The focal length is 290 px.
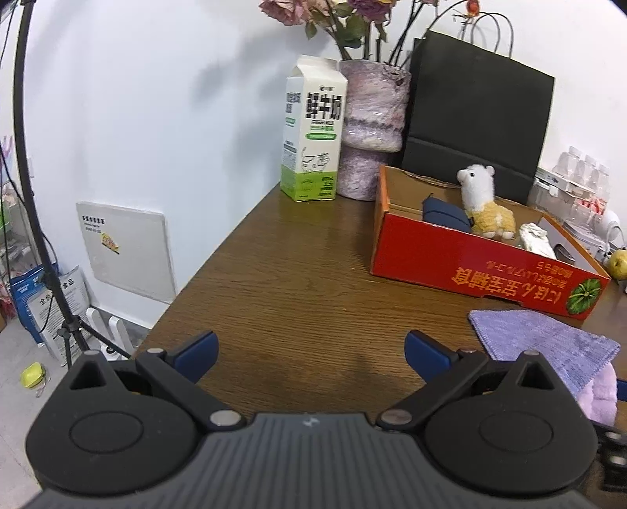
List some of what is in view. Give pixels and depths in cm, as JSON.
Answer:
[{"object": "pouch", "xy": [446, 215], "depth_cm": 32.8}, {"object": "milk carton", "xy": [313, 148], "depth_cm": 41.9}]

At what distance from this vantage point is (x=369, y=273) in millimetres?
306

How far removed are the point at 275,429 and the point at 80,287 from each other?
1299mm

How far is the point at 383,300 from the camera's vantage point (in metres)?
0.27

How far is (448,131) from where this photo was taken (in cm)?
41.0

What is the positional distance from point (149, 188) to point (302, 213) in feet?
1.72

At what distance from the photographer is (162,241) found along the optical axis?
76.3 centimetres

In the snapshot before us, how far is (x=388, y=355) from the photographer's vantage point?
0.696 ft

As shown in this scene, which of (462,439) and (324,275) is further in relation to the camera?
(324,275)

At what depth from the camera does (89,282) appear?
37.52 inches

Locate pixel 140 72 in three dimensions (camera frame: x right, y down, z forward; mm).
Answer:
(-432, -475, 525)

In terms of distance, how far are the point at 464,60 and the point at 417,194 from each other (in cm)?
25.3

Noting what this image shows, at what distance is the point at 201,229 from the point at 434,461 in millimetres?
764

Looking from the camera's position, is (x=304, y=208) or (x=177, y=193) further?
(x=177, y=193)

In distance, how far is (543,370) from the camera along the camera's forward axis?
0.235 ft

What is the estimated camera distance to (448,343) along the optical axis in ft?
0.74

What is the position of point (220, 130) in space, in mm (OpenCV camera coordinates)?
(-204, -293, 586)

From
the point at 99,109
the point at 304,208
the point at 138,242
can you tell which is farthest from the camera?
the point at 138,242
